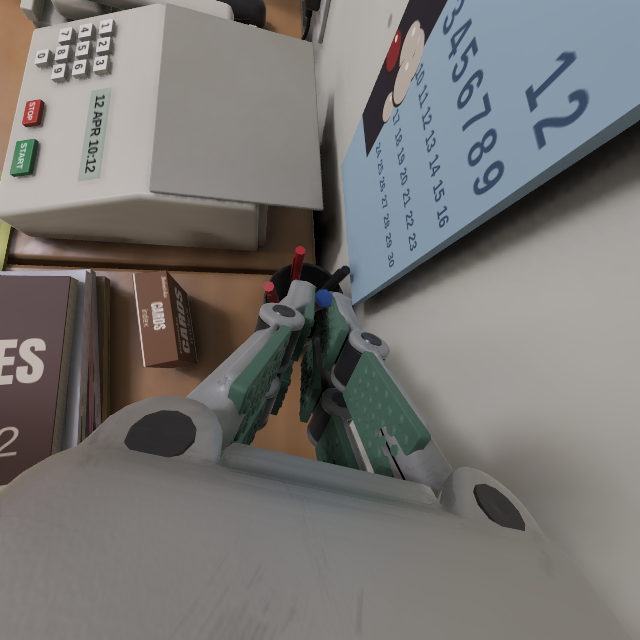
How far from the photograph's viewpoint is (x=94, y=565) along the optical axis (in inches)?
0.82

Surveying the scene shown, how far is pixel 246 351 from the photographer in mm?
64

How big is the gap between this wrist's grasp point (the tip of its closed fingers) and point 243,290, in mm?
238

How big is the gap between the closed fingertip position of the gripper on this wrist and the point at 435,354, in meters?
0.08

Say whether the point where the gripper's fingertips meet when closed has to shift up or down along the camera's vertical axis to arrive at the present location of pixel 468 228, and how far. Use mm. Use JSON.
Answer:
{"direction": "up", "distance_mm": 51}

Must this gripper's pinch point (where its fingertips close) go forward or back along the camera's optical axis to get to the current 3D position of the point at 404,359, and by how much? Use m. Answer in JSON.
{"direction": "forward", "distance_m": 0.058}

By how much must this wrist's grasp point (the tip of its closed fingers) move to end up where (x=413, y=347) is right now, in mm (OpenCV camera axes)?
(72, 8, 48)

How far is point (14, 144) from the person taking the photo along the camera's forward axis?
263 millimetres

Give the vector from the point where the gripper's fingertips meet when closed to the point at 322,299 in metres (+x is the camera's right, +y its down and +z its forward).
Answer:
(0.008, -0.021, -0.007)

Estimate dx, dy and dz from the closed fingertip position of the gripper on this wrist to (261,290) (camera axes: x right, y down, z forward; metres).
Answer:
(-0.075, -0.052, 0.217)

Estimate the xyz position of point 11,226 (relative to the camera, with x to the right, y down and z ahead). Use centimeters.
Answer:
(-35.5, -10.7, 28.7)

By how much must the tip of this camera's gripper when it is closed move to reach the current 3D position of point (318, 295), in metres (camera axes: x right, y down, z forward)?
(0.006, -0.023, -0.008)

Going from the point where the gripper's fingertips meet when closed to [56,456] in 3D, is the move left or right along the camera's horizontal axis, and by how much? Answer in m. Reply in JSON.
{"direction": "left", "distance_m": 0.023}

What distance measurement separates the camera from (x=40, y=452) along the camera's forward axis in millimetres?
217

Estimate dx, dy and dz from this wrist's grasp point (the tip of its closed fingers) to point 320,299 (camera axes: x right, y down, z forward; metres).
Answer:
(0.007, -0.021, -0.008)

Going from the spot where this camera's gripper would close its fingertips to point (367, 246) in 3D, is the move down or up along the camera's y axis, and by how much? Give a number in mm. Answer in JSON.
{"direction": "up", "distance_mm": 70}

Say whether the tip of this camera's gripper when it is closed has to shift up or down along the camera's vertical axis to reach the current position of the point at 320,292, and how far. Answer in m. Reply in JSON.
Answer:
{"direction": "up", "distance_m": 0.025}
